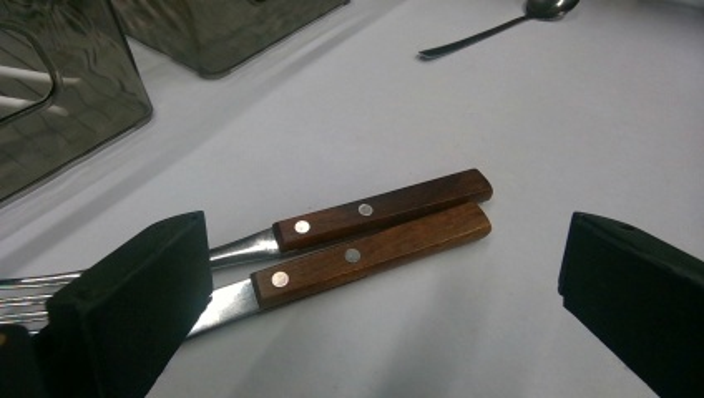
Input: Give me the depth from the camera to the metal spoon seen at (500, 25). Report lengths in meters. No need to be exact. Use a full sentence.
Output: Measured from the camera, the metal spoon seen at (500, 25) is 0.28 meters away.
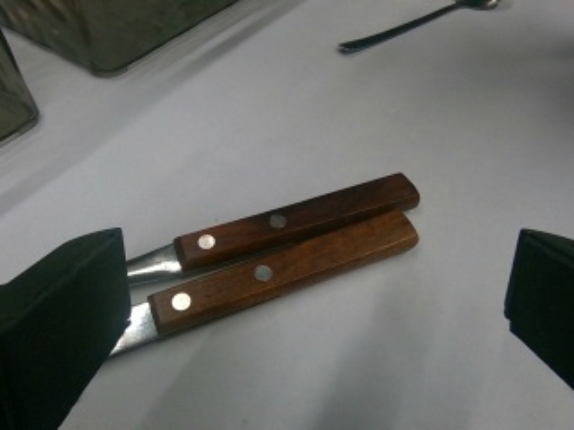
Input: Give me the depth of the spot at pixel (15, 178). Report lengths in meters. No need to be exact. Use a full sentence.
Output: Measured from the camera, the spot at pixel (15, 178) is 0.15 meters away.
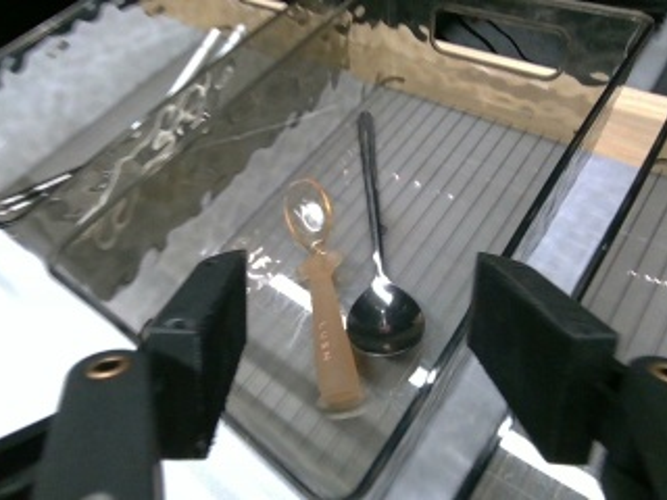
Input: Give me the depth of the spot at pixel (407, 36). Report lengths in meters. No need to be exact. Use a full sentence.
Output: Measured from the camera, the spot at pixel (407, 36) is 0.31 meters away.
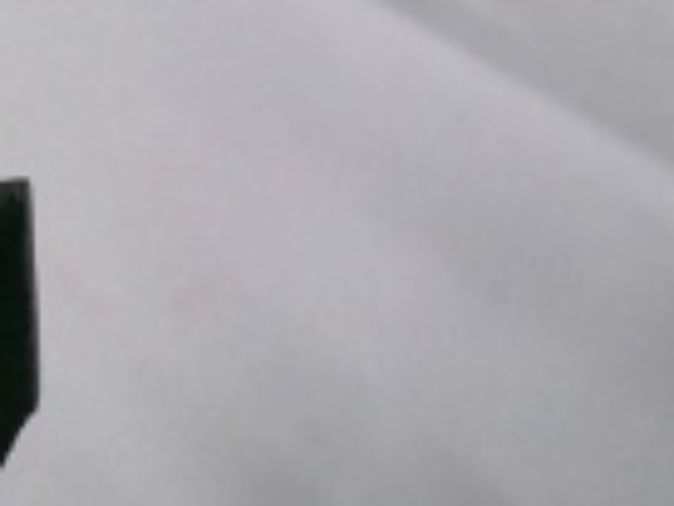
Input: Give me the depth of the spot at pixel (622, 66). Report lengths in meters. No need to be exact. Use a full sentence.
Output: Measured from the camera, the spot at pixel (622, 66) is 0.19 meters away.
